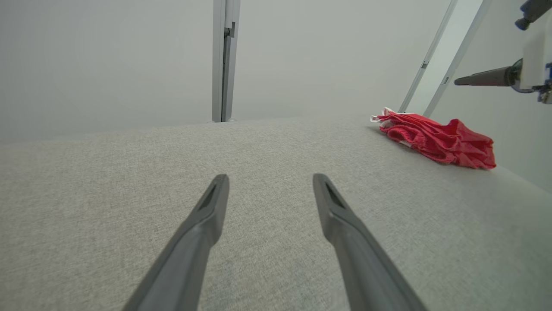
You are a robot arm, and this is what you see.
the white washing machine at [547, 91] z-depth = not in frame
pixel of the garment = [436, 138]
